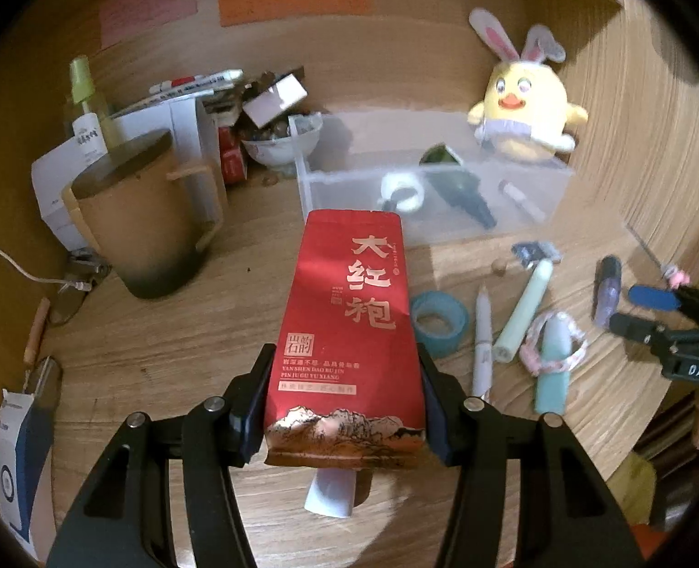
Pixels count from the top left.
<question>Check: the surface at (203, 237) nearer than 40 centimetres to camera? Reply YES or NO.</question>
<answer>YES</answer>
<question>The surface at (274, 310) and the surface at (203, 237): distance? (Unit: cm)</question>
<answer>8.6</answer>
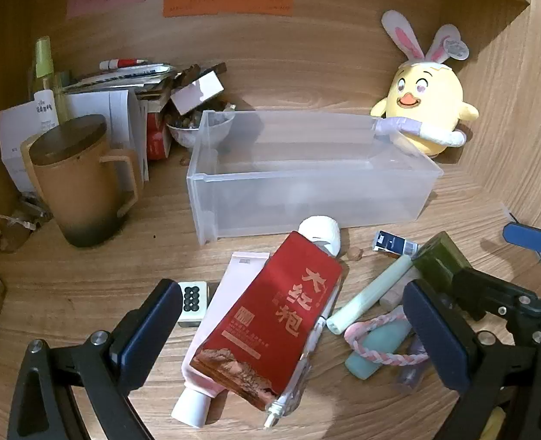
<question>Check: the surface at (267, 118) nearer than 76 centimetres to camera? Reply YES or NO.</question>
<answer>YES</answer>
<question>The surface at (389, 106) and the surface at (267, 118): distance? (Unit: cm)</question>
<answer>24.5</answer>
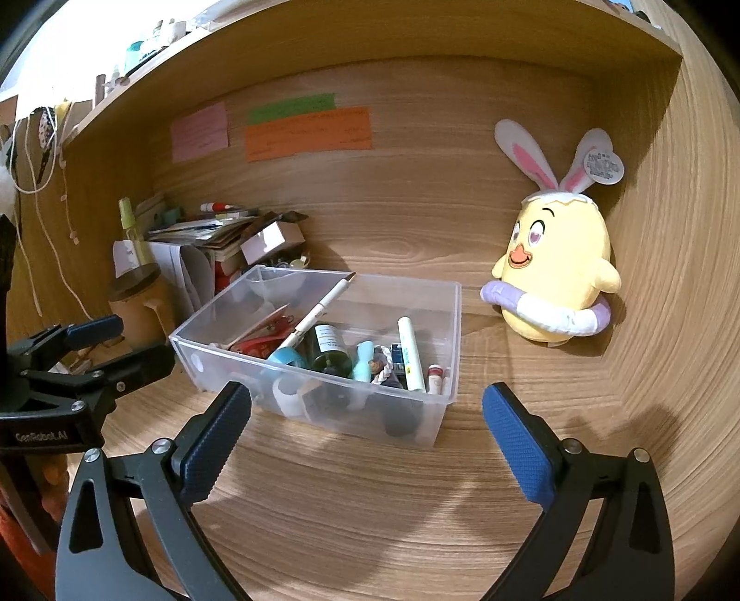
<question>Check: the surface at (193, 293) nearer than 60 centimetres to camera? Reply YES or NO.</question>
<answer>YES</answer>
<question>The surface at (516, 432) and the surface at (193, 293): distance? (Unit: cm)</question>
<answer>40.2</answer>
